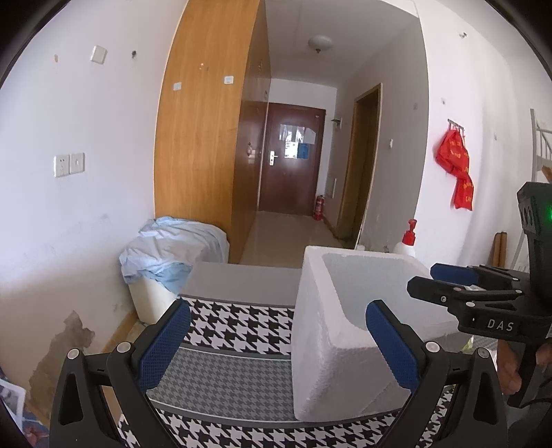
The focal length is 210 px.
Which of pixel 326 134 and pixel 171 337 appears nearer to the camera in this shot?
pixel 171 337

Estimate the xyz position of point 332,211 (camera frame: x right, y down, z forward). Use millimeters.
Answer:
(875, -464, 3326)

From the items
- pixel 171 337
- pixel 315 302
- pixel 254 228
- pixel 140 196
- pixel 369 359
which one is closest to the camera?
pixel 171 337

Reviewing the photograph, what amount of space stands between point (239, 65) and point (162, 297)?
149.9 centimetres

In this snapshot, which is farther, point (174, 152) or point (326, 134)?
point (326, 134)

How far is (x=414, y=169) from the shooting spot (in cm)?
128.2

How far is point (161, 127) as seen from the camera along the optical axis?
114.2 centimetres

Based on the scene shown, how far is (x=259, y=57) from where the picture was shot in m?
1.377

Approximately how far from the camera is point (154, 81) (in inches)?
36.02

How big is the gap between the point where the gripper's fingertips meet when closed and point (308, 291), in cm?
11.2

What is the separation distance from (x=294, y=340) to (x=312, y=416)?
120mm

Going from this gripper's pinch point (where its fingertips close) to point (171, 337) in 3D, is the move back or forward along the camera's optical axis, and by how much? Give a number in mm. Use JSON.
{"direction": "back", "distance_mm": 48}

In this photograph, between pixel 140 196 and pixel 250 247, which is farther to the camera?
pixel 250 247

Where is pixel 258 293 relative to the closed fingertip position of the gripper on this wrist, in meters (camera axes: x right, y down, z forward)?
(-0.041, 0.079, 0.314)

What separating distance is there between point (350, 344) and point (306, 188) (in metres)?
3.895

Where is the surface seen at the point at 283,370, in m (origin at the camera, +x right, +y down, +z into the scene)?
(0.008, 0.191, 0.268)

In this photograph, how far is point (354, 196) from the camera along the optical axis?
275.0 centimetres

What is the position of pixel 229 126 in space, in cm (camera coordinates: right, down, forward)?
(-30.0, -71.2, 117.7)

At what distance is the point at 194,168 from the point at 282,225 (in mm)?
2194

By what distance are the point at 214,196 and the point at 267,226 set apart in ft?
6.155

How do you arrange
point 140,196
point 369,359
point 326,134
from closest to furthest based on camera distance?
point 369,359 < point 140,196 < point 326,134

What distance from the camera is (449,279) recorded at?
16.9 cm

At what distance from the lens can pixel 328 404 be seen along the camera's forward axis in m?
0.160

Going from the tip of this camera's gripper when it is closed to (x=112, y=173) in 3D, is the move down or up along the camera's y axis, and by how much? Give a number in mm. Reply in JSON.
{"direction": "up", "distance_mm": 384}

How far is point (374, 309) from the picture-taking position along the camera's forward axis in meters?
0.099

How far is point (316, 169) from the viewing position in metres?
3.722

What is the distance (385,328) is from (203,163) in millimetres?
1398
